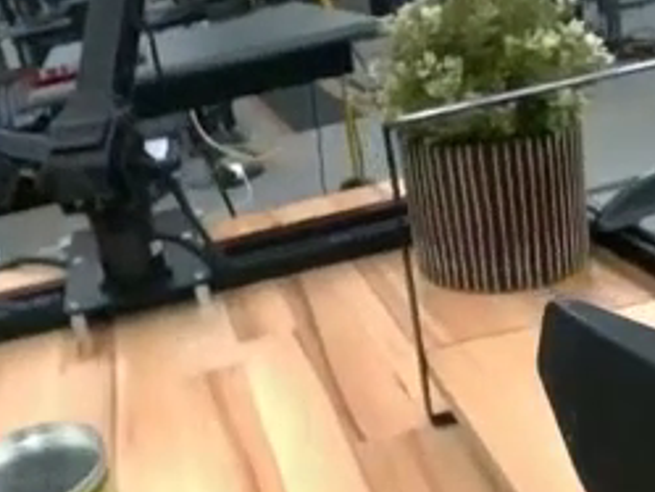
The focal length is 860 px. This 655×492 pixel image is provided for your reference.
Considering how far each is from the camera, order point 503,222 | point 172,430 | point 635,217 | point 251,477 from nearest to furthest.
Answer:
point 251,477, point 172,430, point 503,222, point 635,217

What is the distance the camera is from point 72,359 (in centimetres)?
65.0

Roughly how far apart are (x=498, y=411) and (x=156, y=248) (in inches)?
15.16

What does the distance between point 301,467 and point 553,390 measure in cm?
39.7

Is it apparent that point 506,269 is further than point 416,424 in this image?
Yes

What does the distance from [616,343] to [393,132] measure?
567 millimetres

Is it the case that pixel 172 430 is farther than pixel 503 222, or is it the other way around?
pixel 503 222

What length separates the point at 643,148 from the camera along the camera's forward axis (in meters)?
3.038

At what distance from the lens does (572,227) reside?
2.130ft

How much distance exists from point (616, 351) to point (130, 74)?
657 mm

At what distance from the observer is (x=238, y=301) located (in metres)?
0.703

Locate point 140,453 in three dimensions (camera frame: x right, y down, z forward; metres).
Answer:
(-0.117, 0.128, 0.524)

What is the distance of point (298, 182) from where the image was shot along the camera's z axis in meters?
2.944

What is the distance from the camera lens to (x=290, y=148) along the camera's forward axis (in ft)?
10.978

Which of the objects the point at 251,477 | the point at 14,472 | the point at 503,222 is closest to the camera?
the point at 14,472

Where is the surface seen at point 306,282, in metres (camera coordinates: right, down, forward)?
(-0.021, 0.030, 0.723)

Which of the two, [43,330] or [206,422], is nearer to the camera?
[206,422]

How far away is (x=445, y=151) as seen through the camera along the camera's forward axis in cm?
61.4

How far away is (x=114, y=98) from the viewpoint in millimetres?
677

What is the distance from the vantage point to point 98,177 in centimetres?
65.4

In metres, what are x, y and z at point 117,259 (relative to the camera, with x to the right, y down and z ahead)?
(-0.182, 0.011, 0.716)

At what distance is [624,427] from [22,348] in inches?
25.77

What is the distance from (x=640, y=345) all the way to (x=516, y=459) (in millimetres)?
325
